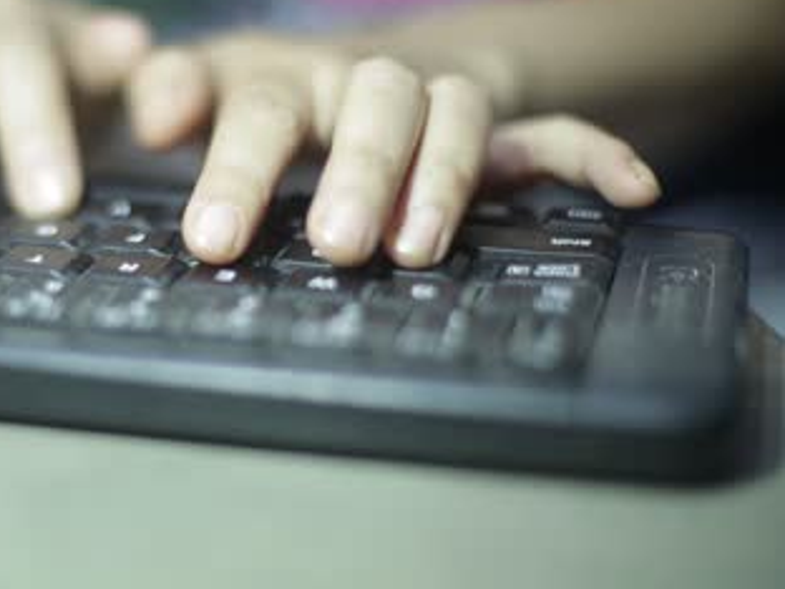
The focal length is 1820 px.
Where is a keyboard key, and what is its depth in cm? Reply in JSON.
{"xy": [534, 242], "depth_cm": 36.0}
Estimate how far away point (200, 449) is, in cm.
32.1
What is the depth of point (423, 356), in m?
0.313
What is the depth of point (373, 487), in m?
0.308
